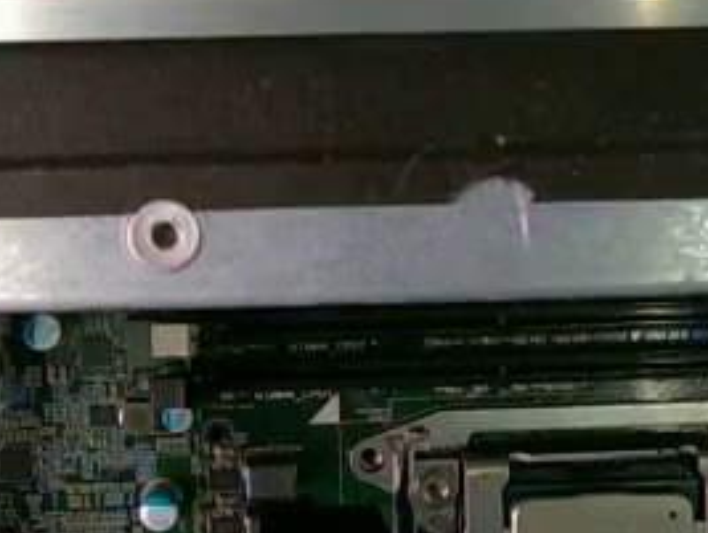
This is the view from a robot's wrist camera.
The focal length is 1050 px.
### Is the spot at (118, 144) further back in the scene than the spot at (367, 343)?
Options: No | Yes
No

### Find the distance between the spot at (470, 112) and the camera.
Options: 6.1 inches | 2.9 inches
2.9 inches

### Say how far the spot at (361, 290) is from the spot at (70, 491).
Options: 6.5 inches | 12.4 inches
6.5 inches

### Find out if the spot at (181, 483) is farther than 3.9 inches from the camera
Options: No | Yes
Yes

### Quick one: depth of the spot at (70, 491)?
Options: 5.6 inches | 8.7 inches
8.7 inches

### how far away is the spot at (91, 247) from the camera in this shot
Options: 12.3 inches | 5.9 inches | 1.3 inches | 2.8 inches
2.8 inches

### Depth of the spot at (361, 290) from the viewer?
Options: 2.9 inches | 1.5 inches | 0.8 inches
2.9 inches

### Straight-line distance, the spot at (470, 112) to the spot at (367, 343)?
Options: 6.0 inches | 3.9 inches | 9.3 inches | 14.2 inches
6.0 inches

